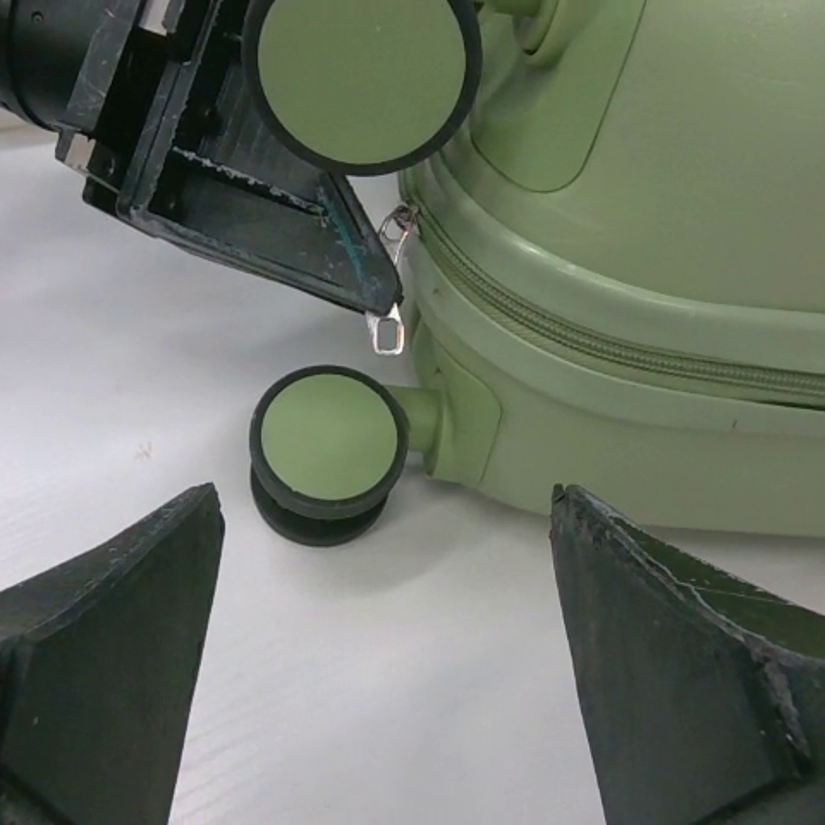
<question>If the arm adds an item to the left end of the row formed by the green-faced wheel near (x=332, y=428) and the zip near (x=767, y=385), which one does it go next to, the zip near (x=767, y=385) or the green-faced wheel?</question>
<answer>the green-faced wheel</answer>
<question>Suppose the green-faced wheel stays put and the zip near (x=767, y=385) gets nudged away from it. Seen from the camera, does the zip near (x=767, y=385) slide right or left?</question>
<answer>right</answer>
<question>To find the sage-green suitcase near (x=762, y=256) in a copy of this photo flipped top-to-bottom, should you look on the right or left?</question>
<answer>right</answer>
